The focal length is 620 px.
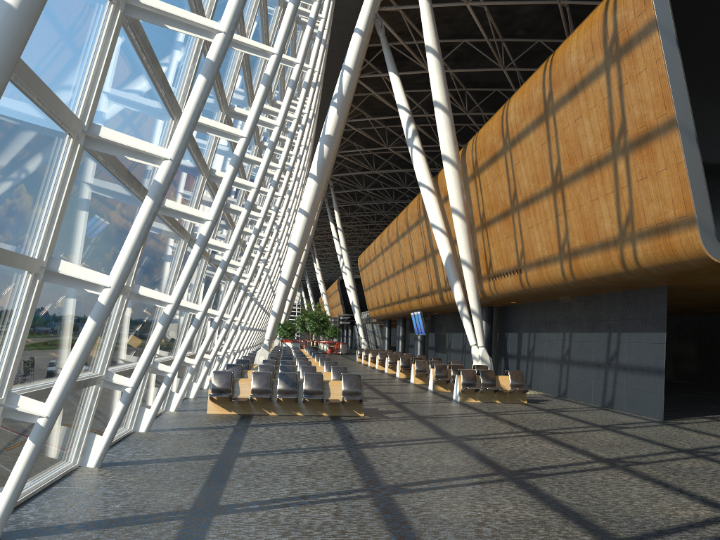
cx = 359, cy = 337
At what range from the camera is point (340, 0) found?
2289cm

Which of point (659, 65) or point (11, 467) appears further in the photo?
point (659, 65)

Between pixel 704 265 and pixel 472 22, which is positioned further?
pixel 472 22

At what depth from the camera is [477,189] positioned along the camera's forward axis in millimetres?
19597

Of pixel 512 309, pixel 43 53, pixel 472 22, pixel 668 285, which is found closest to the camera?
pixel 43 53

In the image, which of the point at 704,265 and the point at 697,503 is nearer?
the point at 697,503

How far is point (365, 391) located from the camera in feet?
62.3

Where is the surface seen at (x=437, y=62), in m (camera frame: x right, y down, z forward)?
(2.40, -8.49, 19.14)

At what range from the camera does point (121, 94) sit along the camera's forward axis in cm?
566

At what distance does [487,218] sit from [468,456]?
11883 mm

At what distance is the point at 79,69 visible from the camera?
15.4 feet

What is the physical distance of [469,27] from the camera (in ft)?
103

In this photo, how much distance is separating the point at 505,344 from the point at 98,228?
65.0ft

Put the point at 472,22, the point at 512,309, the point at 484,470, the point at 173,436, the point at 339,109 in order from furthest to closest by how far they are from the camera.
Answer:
the point at 472,22 → the point at 512,309 → the point at 339,109 → the point at 173,436 → the point at 484,470

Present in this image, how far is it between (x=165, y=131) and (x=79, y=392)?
10.6 ft

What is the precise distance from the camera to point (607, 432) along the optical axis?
11781 millimetres

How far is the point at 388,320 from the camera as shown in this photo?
48620 mm

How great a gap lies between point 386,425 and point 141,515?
671 centimetres

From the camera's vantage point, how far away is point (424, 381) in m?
22.7

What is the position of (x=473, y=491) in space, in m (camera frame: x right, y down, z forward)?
(1.27, 1.72, 6.93)

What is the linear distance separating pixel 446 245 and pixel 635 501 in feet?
55.8

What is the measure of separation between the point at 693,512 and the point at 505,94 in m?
39.4

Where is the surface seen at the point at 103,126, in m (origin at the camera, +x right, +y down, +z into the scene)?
(-2.26, -1.86, 5.45)
